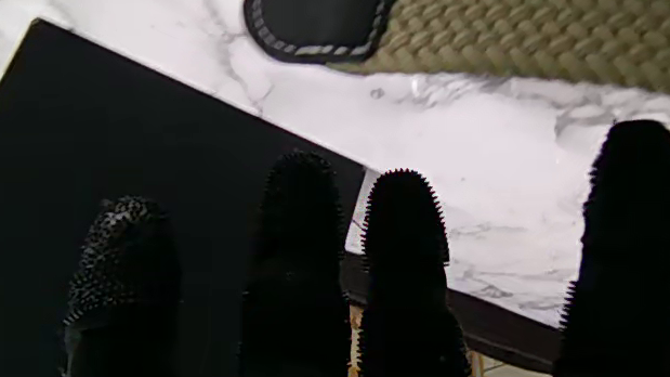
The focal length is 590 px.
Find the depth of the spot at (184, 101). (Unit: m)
0.240 metres
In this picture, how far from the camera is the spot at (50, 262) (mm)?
214 millimetres
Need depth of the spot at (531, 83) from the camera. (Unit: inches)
6.5 inches
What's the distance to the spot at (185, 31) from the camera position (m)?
0.201 metres
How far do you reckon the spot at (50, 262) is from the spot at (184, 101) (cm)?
7.4 centimetres
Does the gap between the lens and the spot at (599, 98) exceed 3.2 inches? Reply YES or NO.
YES
